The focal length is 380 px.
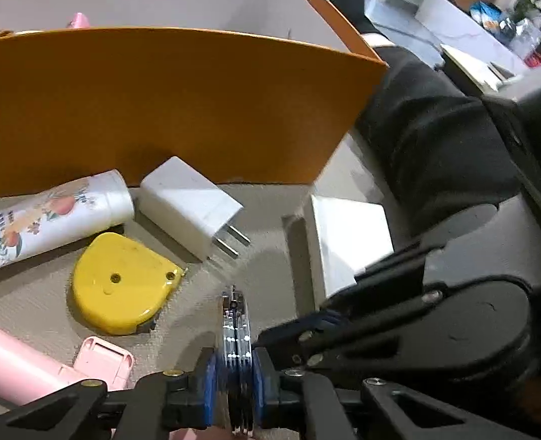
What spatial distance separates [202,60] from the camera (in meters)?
0.181

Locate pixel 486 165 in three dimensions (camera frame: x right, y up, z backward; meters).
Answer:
(0.157, 0.044, -0.245)

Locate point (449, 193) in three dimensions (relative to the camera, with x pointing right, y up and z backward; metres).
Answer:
(0.130, 0.022, -0.258)

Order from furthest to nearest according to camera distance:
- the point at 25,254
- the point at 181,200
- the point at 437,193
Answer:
1. the point at 437,193
2. the point at 181,200
3. the point at 25,254

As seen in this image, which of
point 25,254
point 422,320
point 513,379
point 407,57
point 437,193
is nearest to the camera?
point 513,379

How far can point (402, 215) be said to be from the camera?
1.011 feet

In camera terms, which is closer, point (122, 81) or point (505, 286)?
point (505, 286)

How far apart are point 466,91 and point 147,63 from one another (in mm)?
692

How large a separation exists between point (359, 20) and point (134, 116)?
409mm

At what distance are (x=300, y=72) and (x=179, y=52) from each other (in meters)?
0.067

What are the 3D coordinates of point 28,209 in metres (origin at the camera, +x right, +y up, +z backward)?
(-0.126, 0.009, -0.173)

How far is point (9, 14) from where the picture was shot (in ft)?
0.871

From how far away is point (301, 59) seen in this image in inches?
7.69

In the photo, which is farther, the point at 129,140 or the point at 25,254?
the point at 129,140

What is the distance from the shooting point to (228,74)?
19.3 cm

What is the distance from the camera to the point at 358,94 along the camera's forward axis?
0.226 meters

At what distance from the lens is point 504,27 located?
1.625 metres

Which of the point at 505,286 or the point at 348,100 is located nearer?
the point at 505,286

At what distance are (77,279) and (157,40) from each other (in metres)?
0.125

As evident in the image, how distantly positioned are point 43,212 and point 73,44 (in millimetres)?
87

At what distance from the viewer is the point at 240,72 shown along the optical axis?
194 millimetres

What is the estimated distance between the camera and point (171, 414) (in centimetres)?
8.5

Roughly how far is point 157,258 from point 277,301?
79 millimetres
